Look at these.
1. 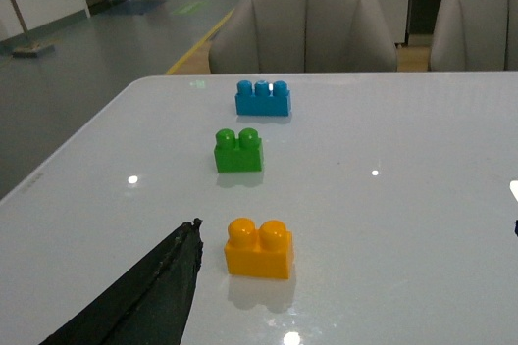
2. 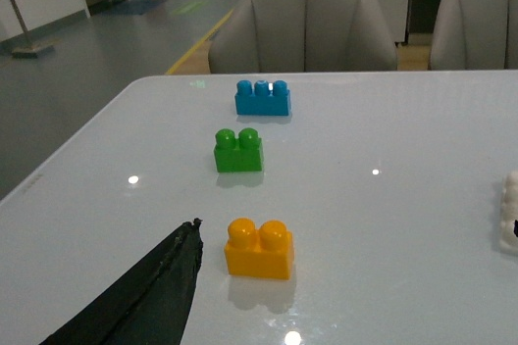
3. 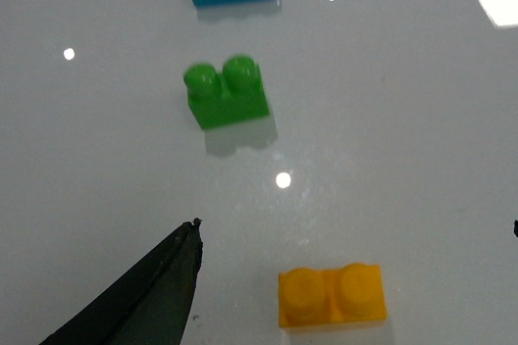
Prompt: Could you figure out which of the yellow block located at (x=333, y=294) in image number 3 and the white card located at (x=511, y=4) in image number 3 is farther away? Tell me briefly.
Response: The white card is further away.

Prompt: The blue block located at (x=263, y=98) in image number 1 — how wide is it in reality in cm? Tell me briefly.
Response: About 6.4 cm across.

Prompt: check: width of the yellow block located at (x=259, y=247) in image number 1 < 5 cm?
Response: no

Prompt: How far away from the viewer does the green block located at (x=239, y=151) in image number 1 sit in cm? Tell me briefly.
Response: Roughly 53.7 cm.

